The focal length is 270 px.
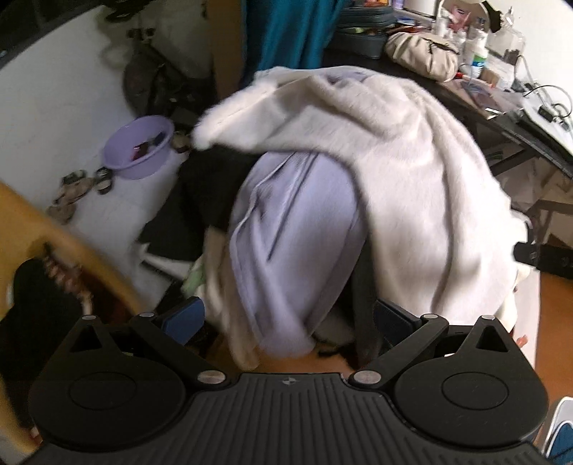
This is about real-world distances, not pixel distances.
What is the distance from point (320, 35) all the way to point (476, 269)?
23.55 inches

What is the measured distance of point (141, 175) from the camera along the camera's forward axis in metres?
1.303

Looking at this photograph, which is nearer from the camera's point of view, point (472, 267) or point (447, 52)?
point (472, 267)

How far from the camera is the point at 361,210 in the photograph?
10.76 inches

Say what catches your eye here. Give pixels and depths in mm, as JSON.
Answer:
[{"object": "lilac basin", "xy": [138, 147], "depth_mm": 1368}, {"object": "pale lilac garment", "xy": [287, 229], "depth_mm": 290}, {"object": "fluffy white garment", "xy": [412, 172], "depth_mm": 283}]

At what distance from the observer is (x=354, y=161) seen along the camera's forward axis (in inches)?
10.90

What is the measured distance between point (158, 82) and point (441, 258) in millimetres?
1503

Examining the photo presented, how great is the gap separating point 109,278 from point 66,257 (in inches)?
4.93

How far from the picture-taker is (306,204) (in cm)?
28.7

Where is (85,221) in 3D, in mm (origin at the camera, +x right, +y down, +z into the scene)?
(-1131, -77, 1186)

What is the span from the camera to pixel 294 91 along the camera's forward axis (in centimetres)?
43.8

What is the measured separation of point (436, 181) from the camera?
0.284m

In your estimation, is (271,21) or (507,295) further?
(271,21)

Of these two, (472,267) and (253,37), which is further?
(253,37)

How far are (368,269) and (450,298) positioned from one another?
10.6 cm

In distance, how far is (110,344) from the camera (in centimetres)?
6.4

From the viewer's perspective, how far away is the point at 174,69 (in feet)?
3.680

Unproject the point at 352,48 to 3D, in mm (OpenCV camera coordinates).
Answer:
(185, -519, 589)
